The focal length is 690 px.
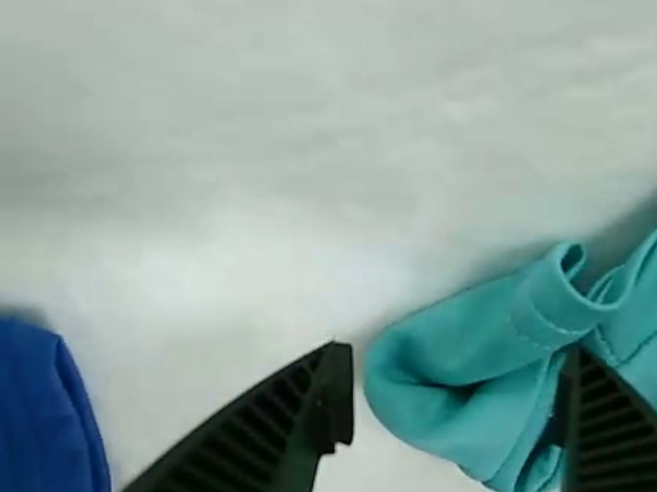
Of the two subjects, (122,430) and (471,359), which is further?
(122,430)

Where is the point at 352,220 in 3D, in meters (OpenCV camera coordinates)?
(0.005, -0.005, 0.148)

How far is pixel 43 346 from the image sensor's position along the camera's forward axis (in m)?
0.15

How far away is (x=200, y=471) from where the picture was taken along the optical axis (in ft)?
0.32

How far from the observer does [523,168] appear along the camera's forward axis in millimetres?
141

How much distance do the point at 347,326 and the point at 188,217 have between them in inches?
1.80

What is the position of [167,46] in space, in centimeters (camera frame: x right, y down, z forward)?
(-2.8, -3.5, 12.6)

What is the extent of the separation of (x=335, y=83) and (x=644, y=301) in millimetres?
78

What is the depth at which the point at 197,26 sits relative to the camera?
0.408ft

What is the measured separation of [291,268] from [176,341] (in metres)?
0.04

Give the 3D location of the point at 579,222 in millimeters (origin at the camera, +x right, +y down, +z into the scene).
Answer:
(56, -5, 149)

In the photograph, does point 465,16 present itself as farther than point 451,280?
No

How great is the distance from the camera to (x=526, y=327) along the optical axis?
0.455ft

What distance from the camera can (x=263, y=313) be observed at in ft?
0.53

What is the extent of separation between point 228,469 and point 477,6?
0.09 metres

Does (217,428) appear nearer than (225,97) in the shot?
Yes

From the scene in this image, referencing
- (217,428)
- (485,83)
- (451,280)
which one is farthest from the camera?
(451,280)

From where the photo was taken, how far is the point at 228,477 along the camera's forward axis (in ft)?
0.31

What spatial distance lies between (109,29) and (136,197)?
0.03m

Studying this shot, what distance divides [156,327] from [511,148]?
0.09m

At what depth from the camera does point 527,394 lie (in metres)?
0.15

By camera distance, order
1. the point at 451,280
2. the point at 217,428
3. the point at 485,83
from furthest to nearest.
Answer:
the point at 451,280
the point at 485,83
the point at 217,428

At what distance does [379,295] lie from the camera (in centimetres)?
16.0
